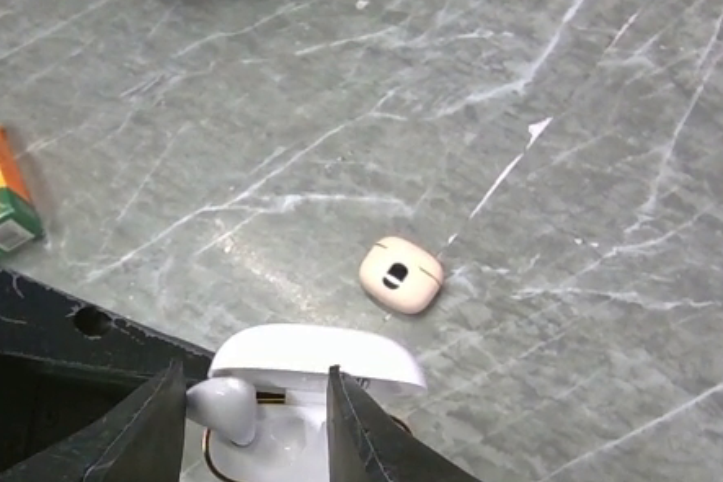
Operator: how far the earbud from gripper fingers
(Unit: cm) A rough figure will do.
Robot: 1 centimetre
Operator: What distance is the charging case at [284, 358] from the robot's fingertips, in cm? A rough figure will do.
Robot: 1 centimetre
